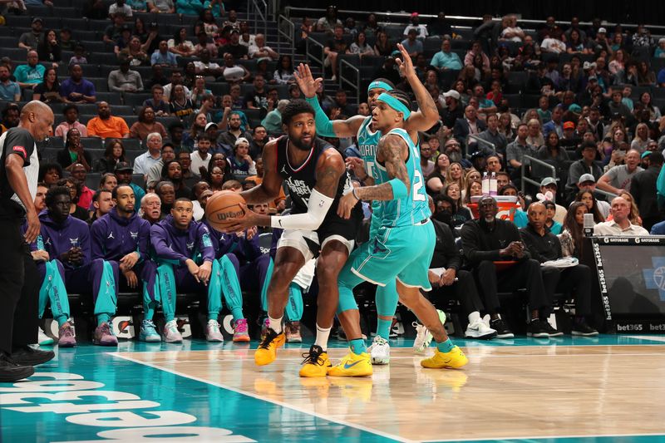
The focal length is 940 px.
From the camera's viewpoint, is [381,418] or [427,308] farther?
[427,308]

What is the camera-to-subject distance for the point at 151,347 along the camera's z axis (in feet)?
26.9

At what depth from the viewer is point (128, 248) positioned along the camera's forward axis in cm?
907

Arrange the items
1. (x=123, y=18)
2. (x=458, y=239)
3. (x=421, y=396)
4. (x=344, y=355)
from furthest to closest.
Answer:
(x=123, y=18)
(x=458, y=239)
(x=344, y=355)
(x=421, y=396)

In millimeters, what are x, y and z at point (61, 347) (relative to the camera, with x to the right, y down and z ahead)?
(-2365, 1094, 8180)

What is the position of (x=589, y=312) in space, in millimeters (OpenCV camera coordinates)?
(2769, 975, 10102)

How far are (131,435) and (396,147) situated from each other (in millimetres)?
2857

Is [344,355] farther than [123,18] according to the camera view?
No

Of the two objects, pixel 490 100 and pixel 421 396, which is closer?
pixel 421 396

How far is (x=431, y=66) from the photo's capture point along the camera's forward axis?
17812 mm

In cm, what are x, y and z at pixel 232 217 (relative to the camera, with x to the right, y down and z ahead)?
(-62, -3, 584)

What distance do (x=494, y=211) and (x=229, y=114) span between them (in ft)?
18.8

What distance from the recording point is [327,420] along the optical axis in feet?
14.7

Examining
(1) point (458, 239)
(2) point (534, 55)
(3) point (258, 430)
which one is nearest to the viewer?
(3) point (258, 430)

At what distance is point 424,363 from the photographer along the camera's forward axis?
22.7ft

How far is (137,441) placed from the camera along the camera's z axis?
3.80m

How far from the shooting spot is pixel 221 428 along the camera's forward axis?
13.8 ft

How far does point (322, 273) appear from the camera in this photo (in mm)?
6297

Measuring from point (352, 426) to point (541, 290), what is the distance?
5.89 meters

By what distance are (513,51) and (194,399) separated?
54.1ft

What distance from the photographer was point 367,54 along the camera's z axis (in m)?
18.3

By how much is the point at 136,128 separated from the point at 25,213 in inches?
307

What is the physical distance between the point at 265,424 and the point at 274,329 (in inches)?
88.6
